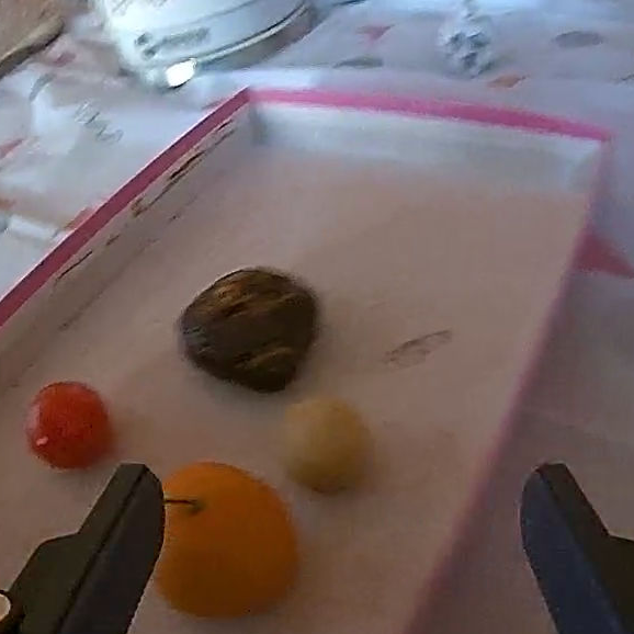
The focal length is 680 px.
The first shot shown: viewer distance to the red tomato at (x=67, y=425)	196 millimetres
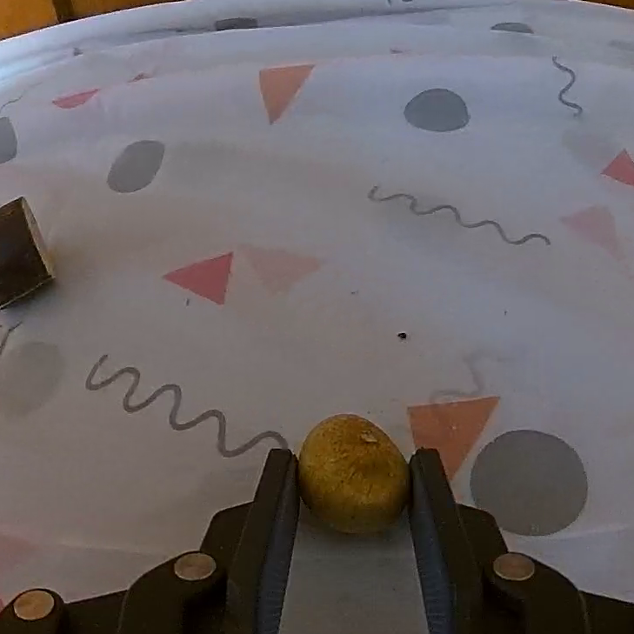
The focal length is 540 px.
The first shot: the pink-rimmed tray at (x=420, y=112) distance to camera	293 millimetres
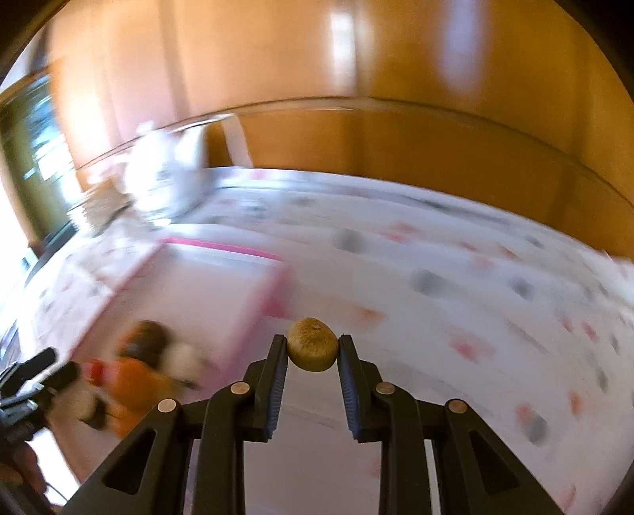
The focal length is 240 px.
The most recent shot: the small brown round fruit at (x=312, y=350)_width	24 millimetres
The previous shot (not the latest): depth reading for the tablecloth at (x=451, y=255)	177 millimetres
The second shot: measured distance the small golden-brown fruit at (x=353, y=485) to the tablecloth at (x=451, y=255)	96 millimetres
